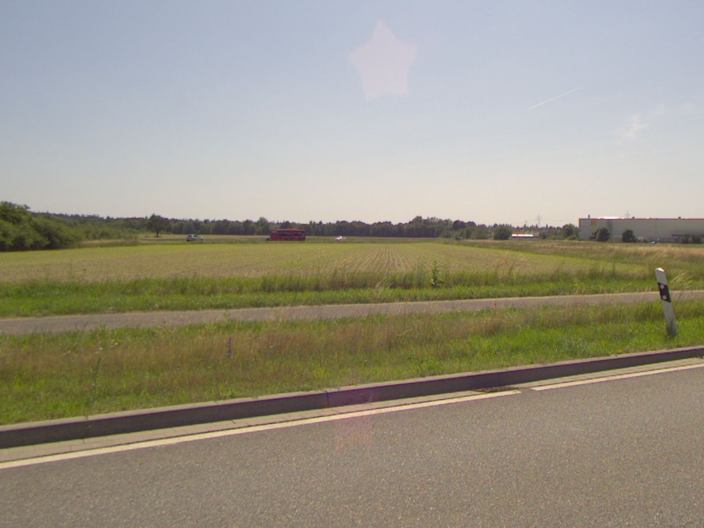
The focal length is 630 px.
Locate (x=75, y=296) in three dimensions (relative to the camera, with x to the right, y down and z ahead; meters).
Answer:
(-5.47, 0.59, 12.96)

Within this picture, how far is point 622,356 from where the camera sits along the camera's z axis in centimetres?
765

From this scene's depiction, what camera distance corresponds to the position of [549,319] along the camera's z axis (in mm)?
9831

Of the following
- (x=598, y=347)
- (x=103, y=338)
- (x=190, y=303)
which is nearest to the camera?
(x=598, y=347)

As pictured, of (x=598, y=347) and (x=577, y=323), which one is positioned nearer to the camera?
(x=598, y=347)

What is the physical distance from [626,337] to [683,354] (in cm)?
81

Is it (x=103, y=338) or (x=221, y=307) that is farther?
(x=221, y=307)

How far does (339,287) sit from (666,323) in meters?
8.05

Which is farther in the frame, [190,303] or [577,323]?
[190,303]

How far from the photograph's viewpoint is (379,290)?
1481 centimetres

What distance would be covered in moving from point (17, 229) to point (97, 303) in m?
63.6

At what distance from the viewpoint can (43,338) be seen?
8916 millimetres

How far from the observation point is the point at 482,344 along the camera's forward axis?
8.13 m

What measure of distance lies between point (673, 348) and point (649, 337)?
53 cm

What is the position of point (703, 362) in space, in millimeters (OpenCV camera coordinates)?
(4332, 1172, 7533)

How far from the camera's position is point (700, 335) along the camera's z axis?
870 cm

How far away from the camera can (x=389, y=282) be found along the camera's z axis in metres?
16.2

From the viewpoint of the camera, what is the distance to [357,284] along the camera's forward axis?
15745mm

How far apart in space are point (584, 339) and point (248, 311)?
6491mm

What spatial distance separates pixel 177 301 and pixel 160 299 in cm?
33

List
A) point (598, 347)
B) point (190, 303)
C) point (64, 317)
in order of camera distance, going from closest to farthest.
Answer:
point (598, 347) → point (64, 317) → point (190, 303)

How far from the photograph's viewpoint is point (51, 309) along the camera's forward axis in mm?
11687

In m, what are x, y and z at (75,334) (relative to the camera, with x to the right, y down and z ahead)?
(-3.63, 0.87, 8.62)
